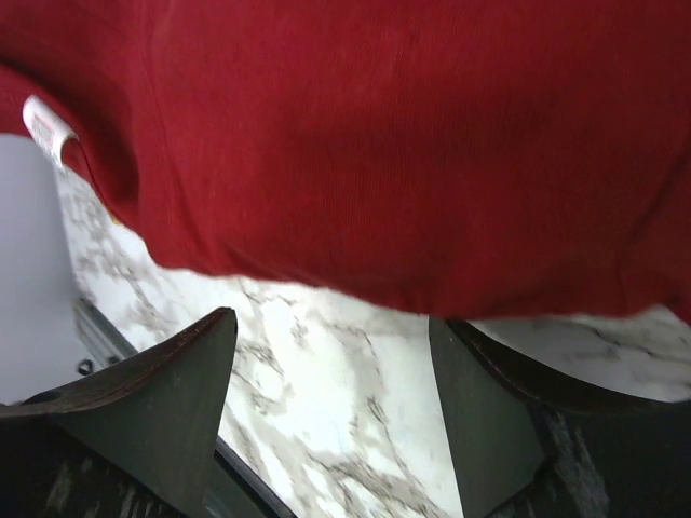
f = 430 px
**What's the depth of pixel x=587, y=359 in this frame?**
About 12.8 cm

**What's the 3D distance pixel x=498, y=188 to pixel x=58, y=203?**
About 72.2 cm

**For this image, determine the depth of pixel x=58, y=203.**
About 63.9 cm

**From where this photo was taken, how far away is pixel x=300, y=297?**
About 22.8 cm

